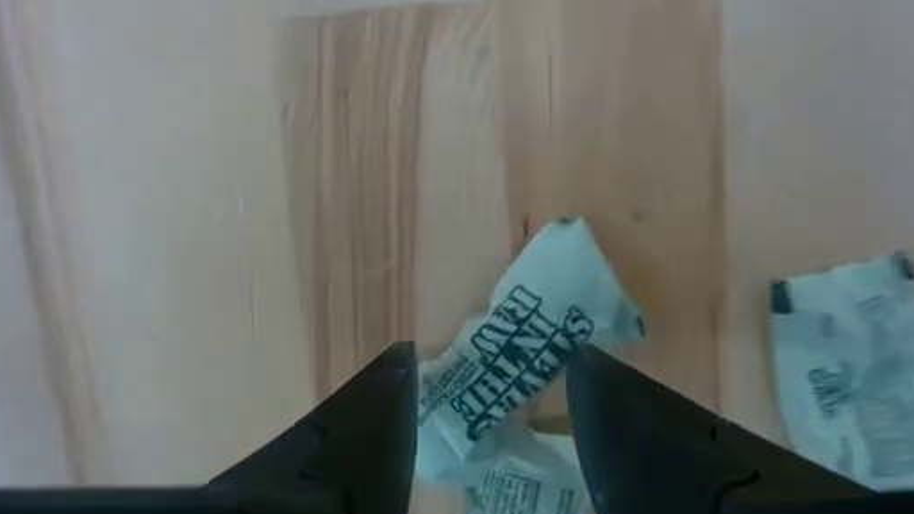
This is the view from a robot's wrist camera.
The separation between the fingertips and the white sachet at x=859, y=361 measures 0.075 m.
